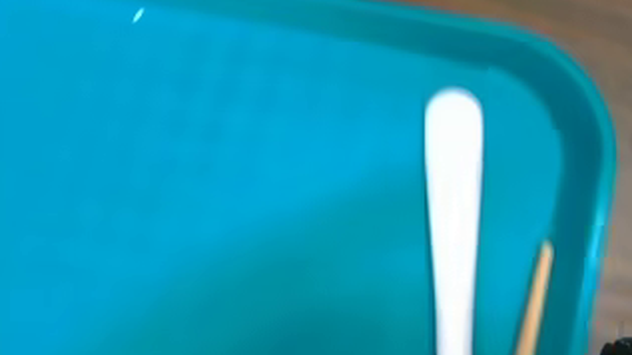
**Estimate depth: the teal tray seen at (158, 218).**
26.5 centimeters from the camera.

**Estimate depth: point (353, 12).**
25.8 centimeters from the camera.

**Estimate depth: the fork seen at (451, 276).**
23.6 centimeters from the camera.

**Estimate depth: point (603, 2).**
25.8 centimeters from the camera.

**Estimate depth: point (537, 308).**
23.6 centimeters from the camera.

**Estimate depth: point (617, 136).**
24.9 centimeters from the camera.

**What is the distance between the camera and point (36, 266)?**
It's about 26.9 centimeters away.

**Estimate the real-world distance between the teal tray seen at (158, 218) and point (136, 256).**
Around 1.8 centimeters, point to point.

